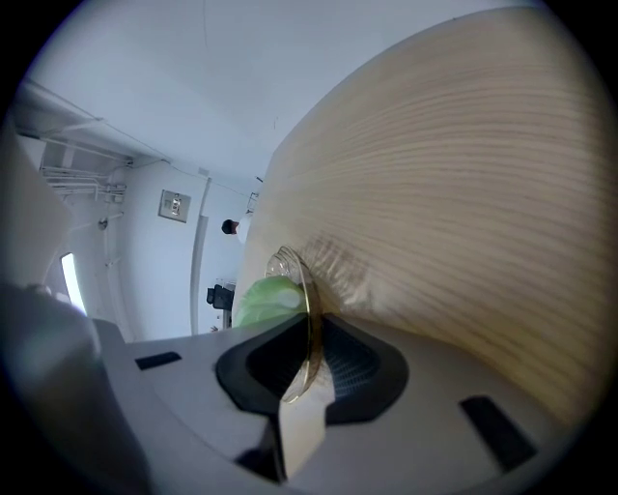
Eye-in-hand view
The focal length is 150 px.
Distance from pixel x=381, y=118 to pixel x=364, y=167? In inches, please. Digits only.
2.5
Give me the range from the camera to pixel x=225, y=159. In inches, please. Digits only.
40.9
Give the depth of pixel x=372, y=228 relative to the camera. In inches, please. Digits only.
4.7
